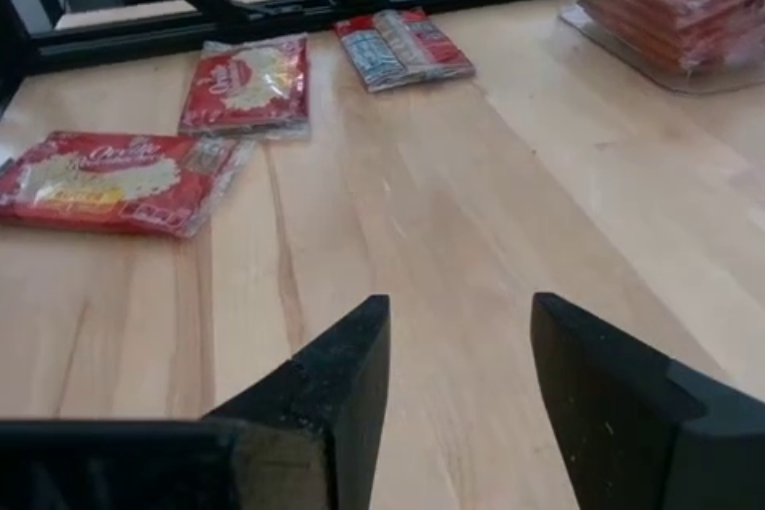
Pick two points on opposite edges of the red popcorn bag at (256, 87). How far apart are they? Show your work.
Actual size ≈ 10.7 cm
Edges: (189, 87), (308, 87)
Size in pixels = 308 − 189 = 119 px
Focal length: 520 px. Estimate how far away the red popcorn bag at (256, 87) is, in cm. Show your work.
Depth = focal length × actual size ÷ size in pixels = 520 × 10.7 ÷ 119 = 46.8 cm
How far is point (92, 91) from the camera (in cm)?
49.1
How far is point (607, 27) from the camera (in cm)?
49.9
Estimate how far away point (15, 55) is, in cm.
50.4
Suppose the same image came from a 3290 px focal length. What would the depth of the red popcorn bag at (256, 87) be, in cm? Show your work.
Depth = focal length × actual size ÷ size in pixels = 3290 × 10.7 ÷ 119 = 295.8 cm
